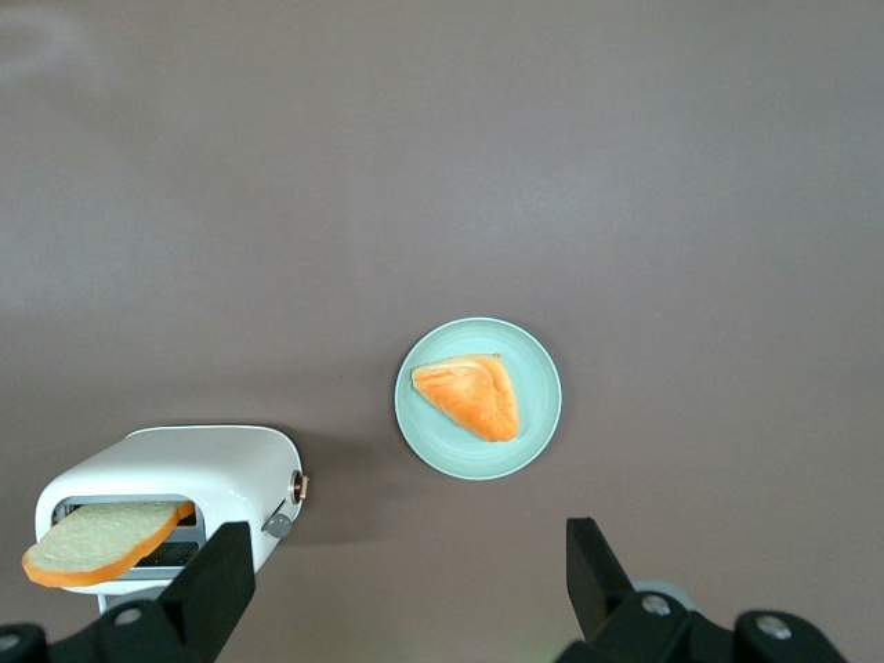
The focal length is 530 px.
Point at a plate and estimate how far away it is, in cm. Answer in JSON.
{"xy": [444, 445], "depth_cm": 66.1}
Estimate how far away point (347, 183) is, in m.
0.634
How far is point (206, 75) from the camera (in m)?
0.622
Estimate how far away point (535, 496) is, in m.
0.677
